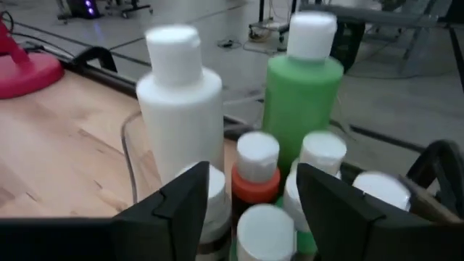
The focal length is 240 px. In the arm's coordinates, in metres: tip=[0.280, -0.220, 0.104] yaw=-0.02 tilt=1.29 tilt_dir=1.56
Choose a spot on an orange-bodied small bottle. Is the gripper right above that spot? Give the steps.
Orange-bodied small bottle: pixel (255, 174)
Spot straight below the gripper: (253, 199)
Offset right in the image ≈ 0.002 m
Offset up in the image ≈ 0.026 m
Image right, in the arm's axes = (cos(yaw), sin(yaw)) = (cos(-0.02), sin(-0.02)) = (1.000, -0.020)
Image up, in the arm's axes = (-sin(yaw), cos(yaw)) = (0.020, 1.000)
Move = offset right × image right + offset up × image up = 0.002 × (1.000, -0.020) + 0.026 × (0.020, 1.000) = (0.003, 0.026) m
New position = tip + move = (0.280, -0.220) + (0.003, 0.026) = (0.283, -0.194) m
Distance to move = √(0.003² + 0.026²) = 0.026 m
Lined up (within 0.02 m)? 0.026 ≥ 0.02, so no
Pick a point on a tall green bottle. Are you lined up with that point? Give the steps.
Tall green bottle: pixel (301, 94)
Spot straight below the gripper: (253, 199)
Offset right in the image ≈ 0.032 m
Offset up in the image ≈ 0.055 m
Image right, in the arm's axes = (cos(yaw), sin(yaw)) = (cos(-0.02), sin(-0.02)) = (1.000, -0.020)
Image up, in the arm's axes = (-sin(yaw), cos(yaw)) = (0.020, 1.000)
Move = offset right × image right + offset up × image up = 0.032 × (1.000, -0.020) + 0.055 × (0.020, 1.000) = (0.033, 0.054) m
New position = tip + move = (0.280, -0.220) + (0.033, 0.054) = (0.313, -0.166) m
Distance to move = √(0.033² + 0.054²) = 0.063 m
Lined up (within 0.02 m)? 0.063 ≥ 0.02, so no
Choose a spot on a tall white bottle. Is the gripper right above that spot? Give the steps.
Tall white bottle: pixel (180, 109)
Spot straight below the gripper: (253, 199)
Offset right in the image ≈ -0.038 m
Offset up in the image ≈ 0.027 m
Image right, in the arm's axes = (cos(yaw), sin(yaw)) = (cos(-0.02), sin(-0.02)) = (1.000, -0.020)
Image up, in the arm's axes = (-sin(yaw), cos(yaw)) = (0.020, 1.000)
Move = offset right × image right + offset up × image up = -0.038 × (1.000, -0.020) + 0.027 × (0.020, 1.000) = (-0.037, 0.028) m
New position = tip + move = (0.280, -0.220) + (-0.037, 0.028) = (0.243, -0.192) m
Distance to move = √((-0.037)² + 0.028²) = 0.046 m
Lined up (within 0.02 m)? 0.046 ≥ 0.02, so no
